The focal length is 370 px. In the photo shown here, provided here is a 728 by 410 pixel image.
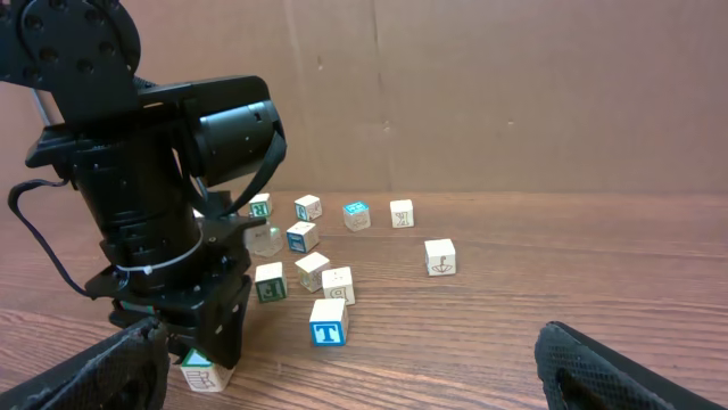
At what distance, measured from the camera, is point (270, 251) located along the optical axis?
0.50 meters

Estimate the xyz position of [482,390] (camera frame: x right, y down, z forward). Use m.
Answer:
(0.094, 0.143, 0.282)

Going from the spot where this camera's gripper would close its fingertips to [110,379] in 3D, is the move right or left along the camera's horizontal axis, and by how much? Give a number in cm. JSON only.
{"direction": "left", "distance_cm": 5.0}

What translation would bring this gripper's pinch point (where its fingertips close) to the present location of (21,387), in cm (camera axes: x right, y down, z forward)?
(-5.6, -0.4, -3.4)

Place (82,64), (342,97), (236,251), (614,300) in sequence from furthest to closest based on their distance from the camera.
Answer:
(342,97) → (614,300) → (236,251) → (82,64)

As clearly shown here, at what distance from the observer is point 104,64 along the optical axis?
0.595 feet

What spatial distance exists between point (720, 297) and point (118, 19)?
506 mm

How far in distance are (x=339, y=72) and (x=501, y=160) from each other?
0.29 m

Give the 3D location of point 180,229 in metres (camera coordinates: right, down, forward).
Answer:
(-0.118, 0.017, 0.240)

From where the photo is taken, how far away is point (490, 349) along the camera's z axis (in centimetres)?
31.6

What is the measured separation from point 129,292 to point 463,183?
1.608 ft

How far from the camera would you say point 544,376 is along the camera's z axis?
9.2cm

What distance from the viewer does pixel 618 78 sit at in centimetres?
47.4

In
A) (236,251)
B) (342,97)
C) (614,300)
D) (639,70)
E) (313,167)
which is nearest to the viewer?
(236,251)

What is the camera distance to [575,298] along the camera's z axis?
357 mm

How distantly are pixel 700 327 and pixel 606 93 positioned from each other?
1.017 ft

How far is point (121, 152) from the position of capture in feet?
0.67

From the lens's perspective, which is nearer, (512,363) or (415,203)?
(512,363)

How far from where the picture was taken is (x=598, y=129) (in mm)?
507

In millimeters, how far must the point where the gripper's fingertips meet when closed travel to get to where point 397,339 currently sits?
262

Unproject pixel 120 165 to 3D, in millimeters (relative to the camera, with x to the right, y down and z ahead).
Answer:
(-135, -21, 206)

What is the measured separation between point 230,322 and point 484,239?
1.047 ft

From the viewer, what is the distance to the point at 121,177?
0.21 m

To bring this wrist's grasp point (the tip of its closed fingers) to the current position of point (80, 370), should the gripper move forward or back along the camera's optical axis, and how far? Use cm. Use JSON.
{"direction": "back", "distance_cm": 2.8}

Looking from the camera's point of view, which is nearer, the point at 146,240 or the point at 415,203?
the point at 146,240

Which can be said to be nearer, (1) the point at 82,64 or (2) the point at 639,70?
(1) the point at 82,64

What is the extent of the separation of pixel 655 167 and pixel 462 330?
1.290 ft
